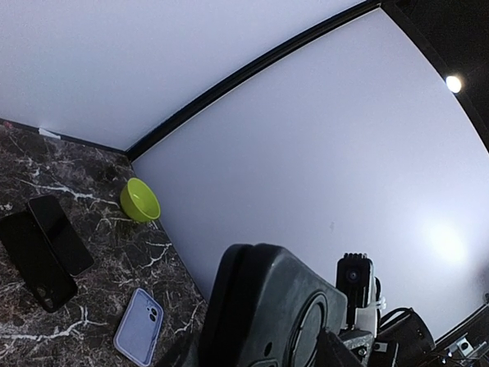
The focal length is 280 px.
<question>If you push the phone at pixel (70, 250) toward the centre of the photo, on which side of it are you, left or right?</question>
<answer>left</answer>
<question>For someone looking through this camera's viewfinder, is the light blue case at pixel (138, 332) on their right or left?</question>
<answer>left</answer>
